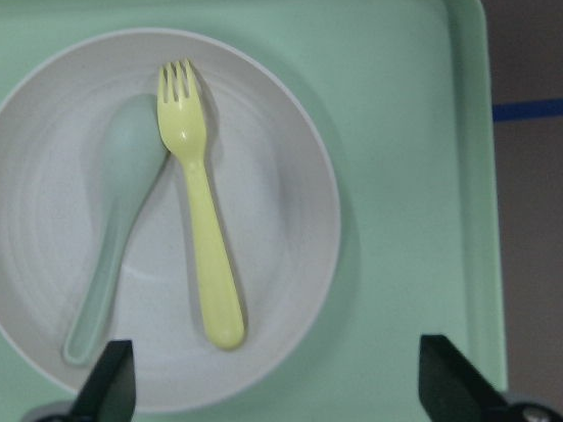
Looking at the image, is the plate at (289, 228) situated on the gripper's left or right?
right
At what distance from the camera does the plate at (289, 228) appear, in cm?
27.2
Determine, in the wrist camera frame, whether the TCP must shift up or down to point straight at the plate at (289, 228).
up
